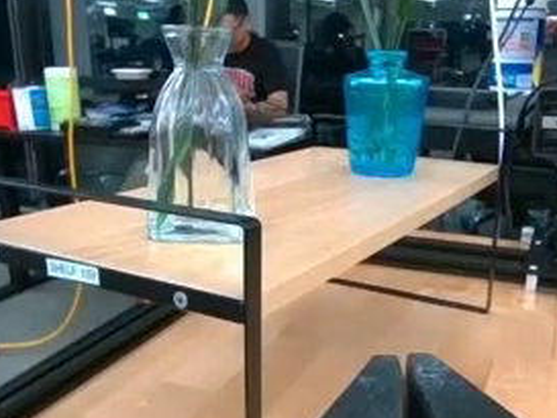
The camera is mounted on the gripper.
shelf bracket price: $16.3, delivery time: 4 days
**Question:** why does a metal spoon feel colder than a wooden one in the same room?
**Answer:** metal conducts heat away from your hand faster than wood does.

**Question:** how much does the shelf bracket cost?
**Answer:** $16.3

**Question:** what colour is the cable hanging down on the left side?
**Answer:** yellow

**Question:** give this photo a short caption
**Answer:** two glass vases on a wooden shelf

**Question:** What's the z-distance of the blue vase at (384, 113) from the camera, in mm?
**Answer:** 537

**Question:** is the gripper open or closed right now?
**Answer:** closed, or very nearly

